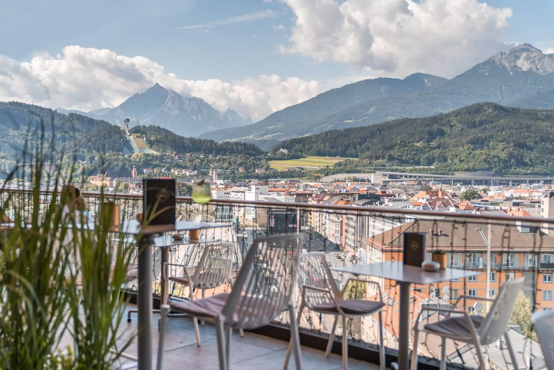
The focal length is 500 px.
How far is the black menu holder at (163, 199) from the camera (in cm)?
311.3
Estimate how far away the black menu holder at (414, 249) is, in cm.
314.6
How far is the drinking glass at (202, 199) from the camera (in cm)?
335.5
